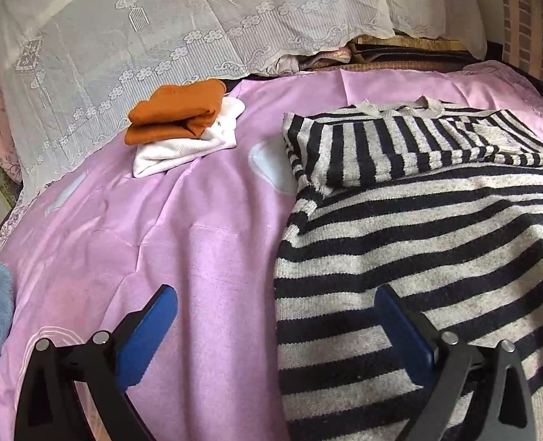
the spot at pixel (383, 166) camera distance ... 7.5in
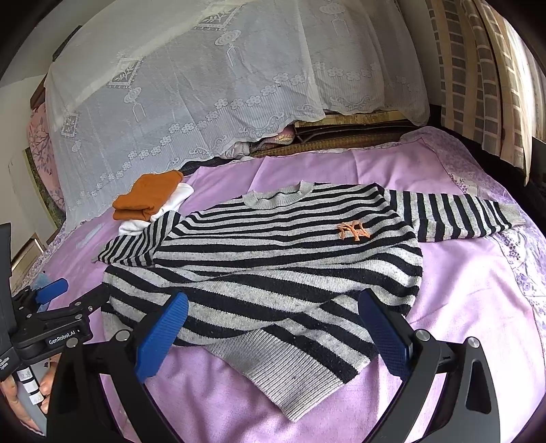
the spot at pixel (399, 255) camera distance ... 8.0in
